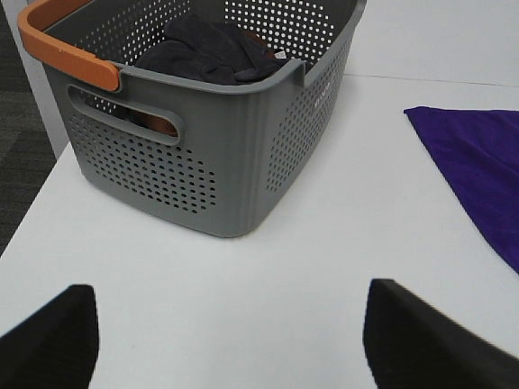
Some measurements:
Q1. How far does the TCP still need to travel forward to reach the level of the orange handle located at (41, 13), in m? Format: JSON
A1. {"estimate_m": 0.347}

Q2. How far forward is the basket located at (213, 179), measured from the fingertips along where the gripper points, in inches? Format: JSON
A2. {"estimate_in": 10.9}

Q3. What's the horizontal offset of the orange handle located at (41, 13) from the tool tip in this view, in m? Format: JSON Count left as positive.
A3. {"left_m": 0.168}

